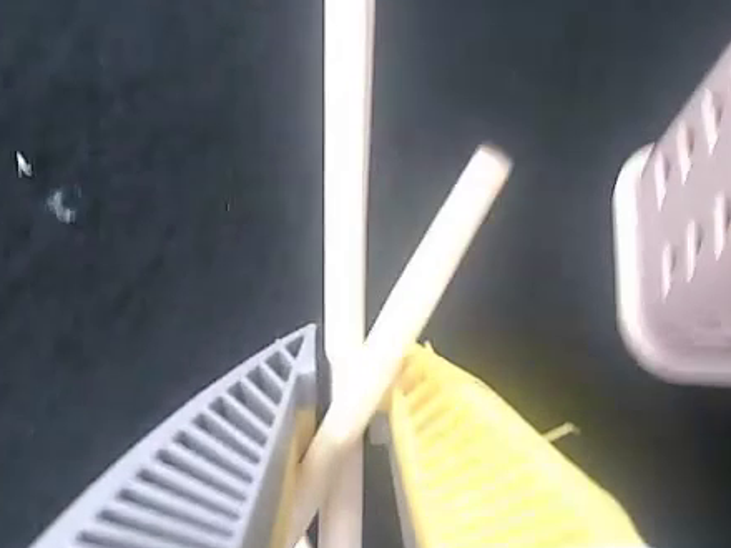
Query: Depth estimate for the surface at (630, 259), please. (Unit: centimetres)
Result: approx. 23.0 cm
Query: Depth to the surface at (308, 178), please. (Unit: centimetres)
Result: approx. 24.6 cm
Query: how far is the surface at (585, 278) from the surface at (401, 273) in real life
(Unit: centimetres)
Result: approx. 5.8 cm
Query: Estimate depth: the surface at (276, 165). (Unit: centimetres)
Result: approx. 24.8 cm
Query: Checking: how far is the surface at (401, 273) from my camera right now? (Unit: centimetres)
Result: approx. 23.5 cm
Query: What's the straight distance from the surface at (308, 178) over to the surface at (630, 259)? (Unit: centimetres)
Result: approx. 10.5 cm
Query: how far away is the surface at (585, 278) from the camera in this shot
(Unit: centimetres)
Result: approx. 23.2 cm
